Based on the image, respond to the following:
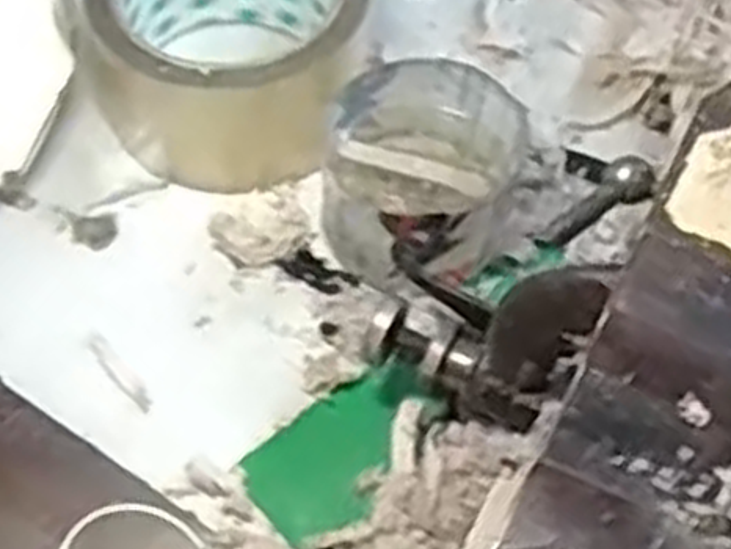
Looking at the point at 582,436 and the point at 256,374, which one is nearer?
the point at 582,436

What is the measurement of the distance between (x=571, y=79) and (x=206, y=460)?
0.218 metres

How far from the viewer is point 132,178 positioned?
0.453 metres

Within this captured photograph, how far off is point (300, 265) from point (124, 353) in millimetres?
70

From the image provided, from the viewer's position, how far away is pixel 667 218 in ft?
0.935

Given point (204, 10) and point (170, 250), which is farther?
point (204, 10)

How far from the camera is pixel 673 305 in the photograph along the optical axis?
0.893 feet

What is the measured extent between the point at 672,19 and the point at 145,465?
267mm

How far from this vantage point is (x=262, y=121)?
0.448 metres

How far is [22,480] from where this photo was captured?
1.286 feet

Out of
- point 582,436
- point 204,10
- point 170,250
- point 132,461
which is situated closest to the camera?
point 582,436

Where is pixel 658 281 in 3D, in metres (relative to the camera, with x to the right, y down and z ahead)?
(0.066, 0.002, 0.276)

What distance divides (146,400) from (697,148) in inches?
8.06

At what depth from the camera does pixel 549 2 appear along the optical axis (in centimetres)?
51.5

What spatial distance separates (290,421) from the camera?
16.10 inches

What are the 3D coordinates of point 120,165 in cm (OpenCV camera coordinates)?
(-9.2, -4.1, 45.3)

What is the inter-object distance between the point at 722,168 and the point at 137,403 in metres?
0.211

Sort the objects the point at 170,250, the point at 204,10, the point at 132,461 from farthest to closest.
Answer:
the point at 204,10 > the point at 170,250 > the point at 132,461

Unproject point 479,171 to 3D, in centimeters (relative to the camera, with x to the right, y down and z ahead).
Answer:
(4.0, -3.6, 43.2)

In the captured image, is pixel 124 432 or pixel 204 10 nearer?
pixel 124 432

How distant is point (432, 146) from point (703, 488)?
9.06 inches

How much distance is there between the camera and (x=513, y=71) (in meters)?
0.492

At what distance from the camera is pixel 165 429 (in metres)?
0.404
